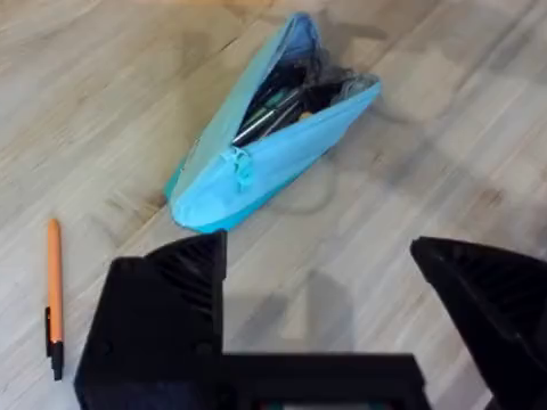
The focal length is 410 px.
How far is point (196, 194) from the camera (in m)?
0.36
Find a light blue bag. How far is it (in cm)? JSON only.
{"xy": [228, 177], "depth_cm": 35.2}
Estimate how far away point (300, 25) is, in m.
0.40
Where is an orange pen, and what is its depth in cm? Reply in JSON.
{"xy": [54, 311], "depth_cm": 37.7}
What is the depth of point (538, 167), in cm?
48.5
